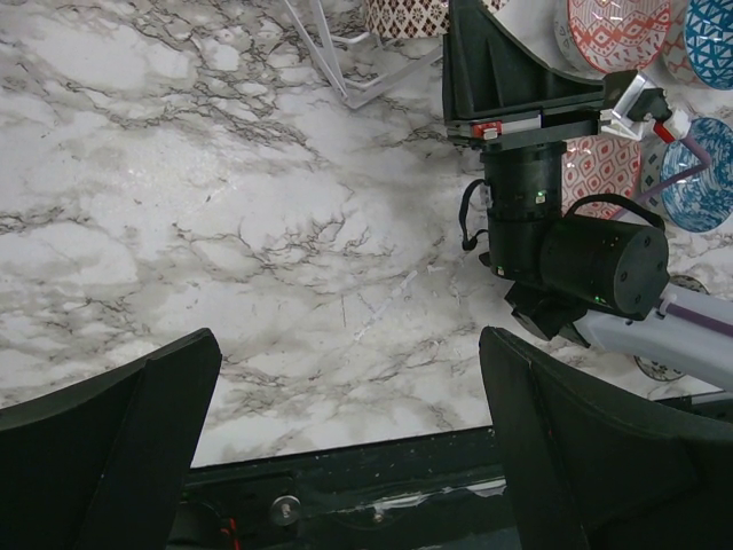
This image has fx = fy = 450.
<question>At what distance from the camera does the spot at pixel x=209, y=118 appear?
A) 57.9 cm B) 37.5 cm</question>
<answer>B</answer>
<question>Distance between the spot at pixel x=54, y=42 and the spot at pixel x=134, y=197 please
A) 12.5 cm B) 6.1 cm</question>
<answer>A</answer>
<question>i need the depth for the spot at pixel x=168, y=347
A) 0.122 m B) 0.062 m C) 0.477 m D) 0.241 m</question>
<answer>A</answer>
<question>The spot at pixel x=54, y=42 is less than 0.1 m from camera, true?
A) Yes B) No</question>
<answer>B</answer>
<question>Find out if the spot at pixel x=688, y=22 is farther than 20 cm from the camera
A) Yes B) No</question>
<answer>A</answer>
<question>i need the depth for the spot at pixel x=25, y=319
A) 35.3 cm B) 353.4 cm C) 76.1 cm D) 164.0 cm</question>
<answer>A</answer>
